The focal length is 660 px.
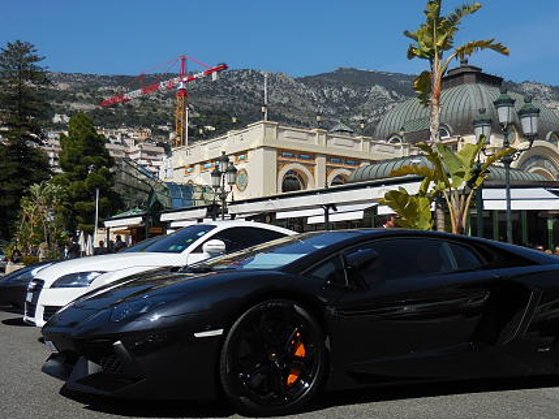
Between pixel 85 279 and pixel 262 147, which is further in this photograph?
pixel 262 147

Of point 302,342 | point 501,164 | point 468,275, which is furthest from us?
point 501,164

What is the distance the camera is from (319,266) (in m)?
4.21

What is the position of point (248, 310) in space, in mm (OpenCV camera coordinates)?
(-180, 580, 3786)

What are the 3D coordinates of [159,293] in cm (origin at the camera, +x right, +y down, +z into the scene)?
(-71, 50, 388)

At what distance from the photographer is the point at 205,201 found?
150 feet

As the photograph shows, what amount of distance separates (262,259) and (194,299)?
86cm

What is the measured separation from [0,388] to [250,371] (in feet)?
6.47

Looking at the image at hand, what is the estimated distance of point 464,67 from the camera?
5319 centimetres

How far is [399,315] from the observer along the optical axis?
4.19m

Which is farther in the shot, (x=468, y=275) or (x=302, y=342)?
(x=468, y=275)

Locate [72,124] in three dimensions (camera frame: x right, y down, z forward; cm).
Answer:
(-1889, -778, 5951)

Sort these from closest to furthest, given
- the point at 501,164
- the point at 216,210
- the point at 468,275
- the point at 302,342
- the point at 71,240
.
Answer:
the point at 302,342
the point at 468,275
the point at 216,210
the point at 501,164
the point at 71,240

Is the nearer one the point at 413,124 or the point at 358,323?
the point at 358,323

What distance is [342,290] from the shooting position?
4120 millimetres

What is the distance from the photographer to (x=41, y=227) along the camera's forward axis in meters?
43.9

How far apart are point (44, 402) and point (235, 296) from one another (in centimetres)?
142

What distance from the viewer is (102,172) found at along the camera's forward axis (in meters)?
58.5

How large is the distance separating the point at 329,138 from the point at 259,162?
6965 mm

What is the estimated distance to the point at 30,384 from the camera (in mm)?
4663

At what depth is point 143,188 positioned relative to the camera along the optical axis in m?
53.5

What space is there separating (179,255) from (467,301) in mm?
4019

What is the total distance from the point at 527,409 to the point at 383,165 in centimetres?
3281
